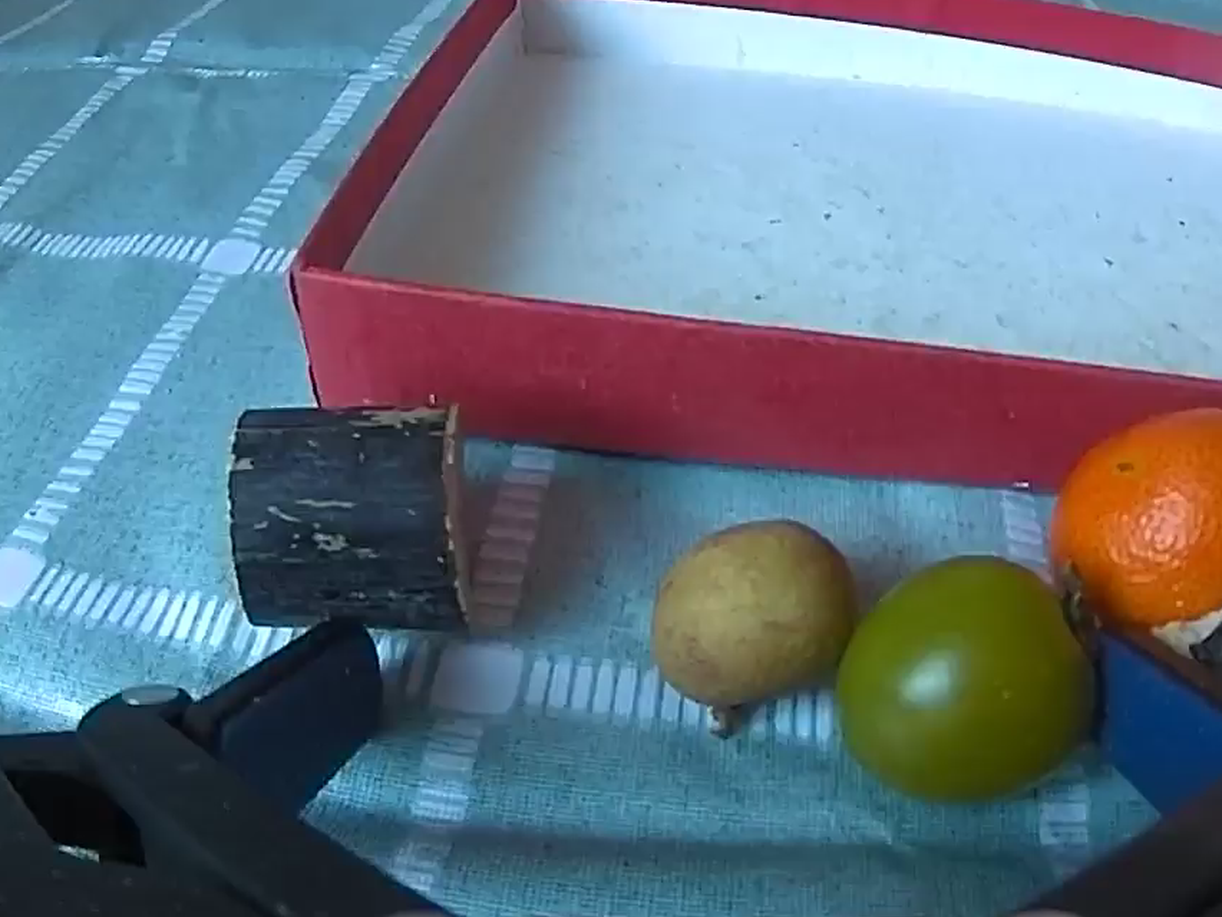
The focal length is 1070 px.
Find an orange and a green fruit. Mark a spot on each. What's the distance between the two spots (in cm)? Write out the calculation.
Orange: pixel (1191, 504), depth: about 14.5 cm
Green fruit: pixel (967, 679), depth: about 12.9 cm
Gap across the image: about 4.2 cm
Depth gap = 14.5 - 12.9 = 1.6 cm
Straight-line distance = sqrt(gap across the image^2 + depth gap^2) = sqrt(4.2^2 + 1.6^2) = 4.5 cm
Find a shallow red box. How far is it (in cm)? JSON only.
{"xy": [1095, 218], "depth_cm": 27.7}
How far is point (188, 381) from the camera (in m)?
0.20
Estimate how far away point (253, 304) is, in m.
0.22
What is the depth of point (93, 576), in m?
0.16
